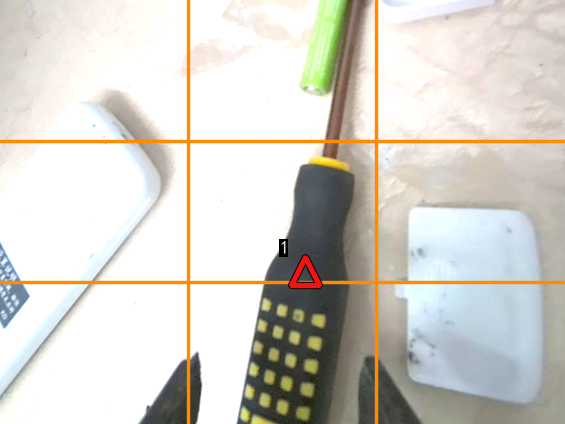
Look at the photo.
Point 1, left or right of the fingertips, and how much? right by 0.9 centimetres
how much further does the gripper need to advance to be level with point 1 2.7 centimetres
